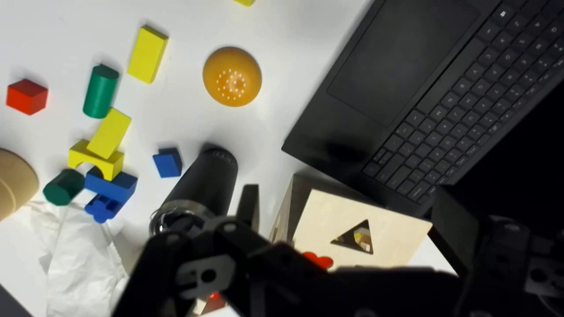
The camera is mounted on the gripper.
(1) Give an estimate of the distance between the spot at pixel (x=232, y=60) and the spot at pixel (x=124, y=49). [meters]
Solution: Close to 0.135m.
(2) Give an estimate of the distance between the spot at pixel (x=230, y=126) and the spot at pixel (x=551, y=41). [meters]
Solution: Close to 0.368m.
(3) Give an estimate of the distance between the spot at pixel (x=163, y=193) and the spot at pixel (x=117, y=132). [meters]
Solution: Close to 0.112m.
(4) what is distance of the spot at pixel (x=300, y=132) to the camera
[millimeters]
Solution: It's about 411mm away.
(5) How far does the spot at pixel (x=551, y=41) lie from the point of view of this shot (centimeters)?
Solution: 33.6cm, roughly.
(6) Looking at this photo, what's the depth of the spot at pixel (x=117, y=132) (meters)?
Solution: Estimated at 0.433m.
